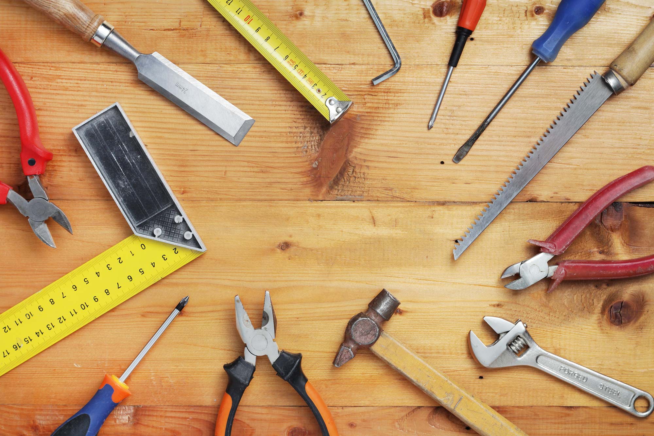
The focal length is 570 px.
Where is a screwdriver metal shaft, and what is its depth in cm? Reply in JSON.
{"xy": [495, 111], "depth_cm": 43.2}
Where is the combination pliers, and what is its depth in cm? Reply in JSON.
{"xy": [278, 362], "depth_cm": 41.6}
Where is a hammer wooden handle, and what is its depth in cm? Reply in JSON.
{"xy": [443, 389], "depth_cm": 42.1}
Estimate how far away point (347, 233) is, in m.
0.440
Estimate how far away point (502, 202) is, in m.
0.434
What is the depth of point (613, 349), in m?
0.440
